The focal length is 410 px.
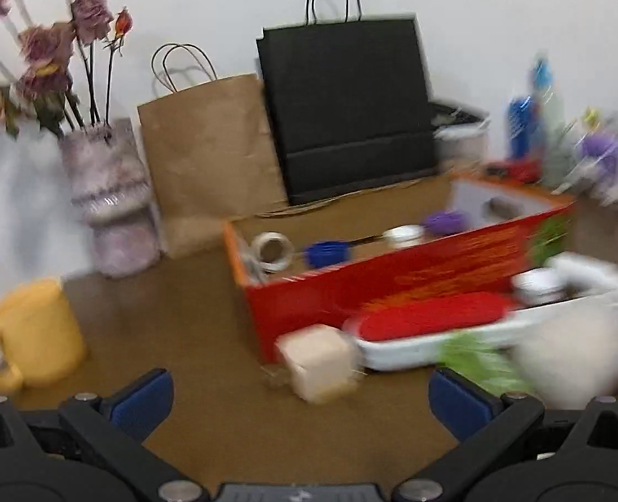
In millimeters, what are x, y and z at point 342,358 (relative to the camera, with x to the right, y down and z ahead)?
(22, 71, 267)

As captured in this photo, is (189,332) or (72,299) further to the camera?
(72,299)

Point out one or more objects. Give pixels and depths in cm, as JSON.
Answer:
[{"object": "white box", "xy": [580, 349], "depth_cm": 20.2}]

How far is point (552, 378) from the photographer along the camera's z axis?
0.677 feet

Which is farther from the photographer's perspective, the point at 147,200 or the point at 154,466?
the point at 147,200

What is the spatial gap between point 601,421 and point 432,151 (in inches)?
24.59

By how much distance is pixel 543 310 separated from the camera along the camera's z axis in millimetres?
276

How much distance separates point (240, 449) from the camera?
234 millimetres

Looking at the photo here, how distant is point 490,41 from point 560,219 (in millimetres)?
575

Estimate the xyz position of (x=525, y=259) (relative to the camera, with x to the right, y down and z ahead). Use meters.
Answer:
(0.203, 0.006, 0.347)

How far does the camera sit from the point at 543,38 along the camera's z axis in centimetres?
73.9

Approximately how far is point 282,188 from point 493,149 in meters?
0.478

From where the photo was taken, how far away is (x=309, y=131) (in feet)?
1.998

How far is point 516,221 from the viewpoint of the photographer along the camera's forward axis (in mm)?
332

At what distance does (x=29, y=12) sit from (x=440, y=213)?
2.634 ft

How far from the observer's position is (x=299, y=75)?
1.916 ft

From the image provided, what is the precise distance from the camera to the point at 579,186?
0.624m

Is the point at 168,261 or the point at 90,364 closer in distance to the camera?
the point at 90,364
